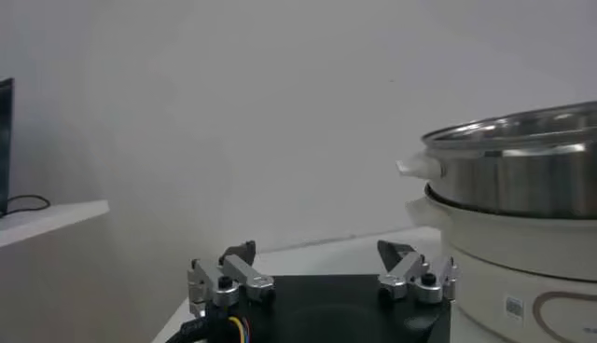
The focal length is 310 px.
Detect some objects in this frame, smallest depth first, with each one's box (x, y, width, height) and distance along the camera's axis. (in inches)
stainless steel steamer pot: [397, 102, 200, 117], 9.8 in
white electric cooker: [398, 103, 199, 240], 10.6 in
white shelf: [0, 200, 109, 48], 14.6 in
black monitor: [0, 79, 14, 134], 22.5 in

